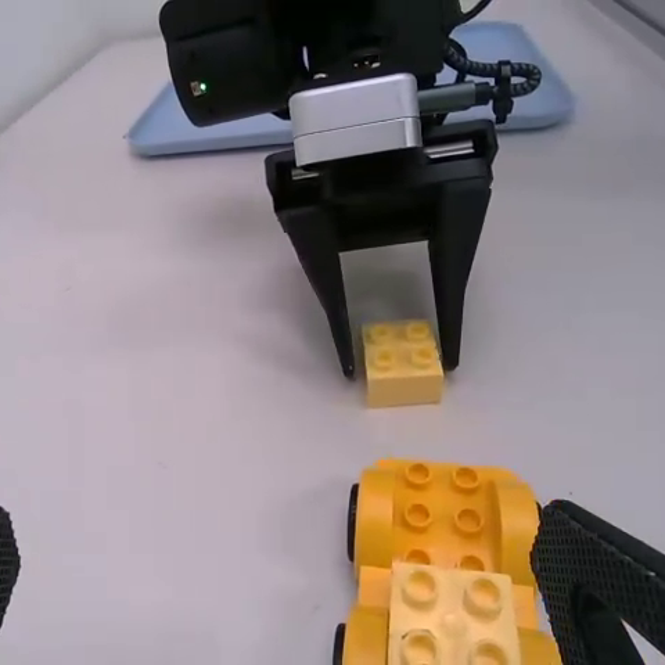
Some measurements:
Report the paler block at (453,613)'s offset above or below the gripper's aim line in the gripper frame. Looks like 5.3 centimeters down.
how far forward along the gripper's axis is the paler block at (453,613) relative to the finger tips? I'd say 2.4 centimeters.
